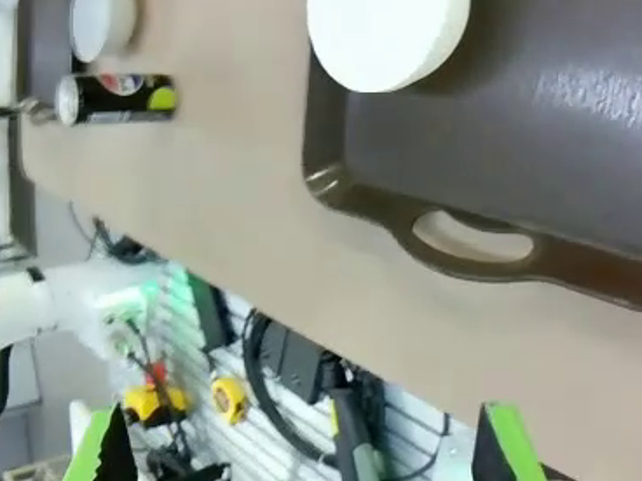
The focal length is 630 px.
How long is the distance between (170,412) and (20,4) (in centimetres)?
78.1

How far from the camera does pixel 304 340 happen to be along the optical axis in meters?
0.737

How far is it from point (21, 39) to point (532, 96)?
0.986 m

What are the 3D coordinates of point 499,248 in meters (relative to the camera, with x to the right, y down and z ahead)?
(0.107, 0.005, 0.368)

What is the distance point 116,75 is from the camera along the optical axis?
0.593 metres

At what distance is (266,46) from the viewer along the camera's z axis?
20.30 inches

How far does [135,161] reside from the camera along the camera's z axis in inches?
28.43

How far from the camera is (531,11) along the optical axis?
33.3cm

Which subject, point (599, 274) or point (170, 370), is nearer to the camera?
point (599, 274)

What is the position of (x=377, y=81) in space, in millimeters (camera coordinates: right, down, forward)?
(33, -91, 354)

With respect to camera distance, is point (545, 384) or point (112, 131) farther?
point (112, 131)

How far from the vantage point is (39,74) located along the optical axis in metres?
0.954

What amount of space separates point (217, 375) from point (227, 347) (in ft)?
0.212

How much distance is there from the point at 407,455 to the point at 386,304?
11.21 inches

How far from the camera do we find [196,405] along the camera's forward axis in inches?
38.92

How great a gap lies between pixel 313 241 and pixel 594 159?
9.60 inches

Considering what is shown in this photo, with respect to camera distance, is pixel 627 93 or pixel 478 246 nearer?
pixel 627 93

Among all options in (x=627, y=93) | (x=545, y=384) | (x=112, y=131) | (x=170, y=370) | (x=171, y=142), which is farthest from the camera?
(x=170, y=370)

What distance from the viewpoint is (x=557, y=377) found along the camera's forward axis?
1.166 feet

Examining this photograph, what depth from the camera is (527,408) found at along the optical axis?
14.65 inches

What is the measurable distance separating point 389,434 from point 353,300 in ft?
0.876

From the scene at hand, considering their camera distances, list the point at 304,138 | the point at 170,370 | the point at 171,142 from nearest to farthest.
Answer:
the point at 304,138 → the point at 171,142 → the point at 170,370

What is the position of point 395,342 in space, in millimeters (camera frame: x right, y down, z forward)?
(54, 74, 452)
